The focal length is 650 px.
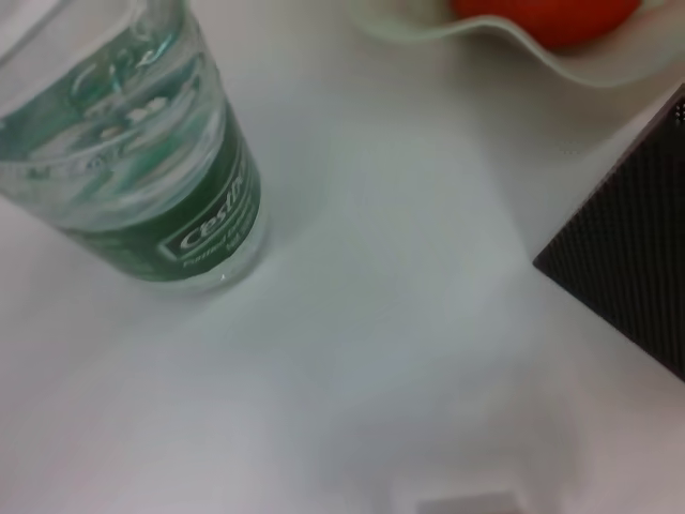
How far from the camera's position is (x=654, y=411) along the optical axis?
21.7 centimetres

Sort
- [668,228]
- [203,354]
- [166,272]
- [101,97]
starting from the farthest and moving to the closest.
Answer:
[203,354]
[166,272]
[668,228]
[101,97]

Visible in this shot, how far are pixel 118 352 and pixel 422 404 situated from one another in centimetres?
10.7

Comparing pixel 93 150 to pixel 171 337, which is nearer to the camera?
pixel 93 150

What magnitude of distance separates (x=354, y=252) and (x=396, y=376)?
4.7 cm

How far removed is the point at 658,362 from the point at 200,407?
0.512ft

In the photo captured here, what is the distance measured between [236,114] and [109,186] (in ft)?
0.392

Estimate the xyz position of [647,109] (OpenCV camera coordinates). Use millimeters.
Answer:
(112, -56, 246)

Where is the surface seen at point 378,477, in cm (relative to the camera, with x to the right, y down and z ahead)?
(0.9, 7.2, 21.4)

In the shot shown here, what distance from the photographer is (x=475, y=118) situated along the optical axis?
0.814 feet

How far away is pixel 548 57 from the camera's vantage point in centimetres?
20.5

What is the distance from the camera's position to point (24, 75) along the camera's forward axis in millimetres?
111

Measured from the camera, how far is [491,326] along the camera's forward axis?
8.92 inches

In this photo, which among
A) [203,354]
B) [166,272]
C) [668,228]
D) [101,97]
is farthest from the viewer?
[203,354]

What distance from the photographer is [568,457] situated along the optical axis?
0.702 ft

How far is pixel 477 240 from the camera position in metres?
0.235

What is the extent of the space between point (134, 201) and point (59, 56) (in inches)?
1.67

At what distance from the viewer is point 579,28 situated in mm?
221

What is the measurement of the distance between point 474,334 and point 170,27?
145 millimetres

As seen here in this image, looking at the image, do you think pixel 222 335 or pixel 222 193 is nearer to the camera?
pixel 222 193

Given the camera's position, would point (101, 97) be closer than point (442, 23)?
Yes

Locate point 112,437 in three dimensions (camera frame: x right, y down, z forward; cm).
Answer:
(-8.0, 6.0, 22.0)

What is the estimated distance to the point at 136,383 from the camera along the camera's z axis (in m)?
0.225
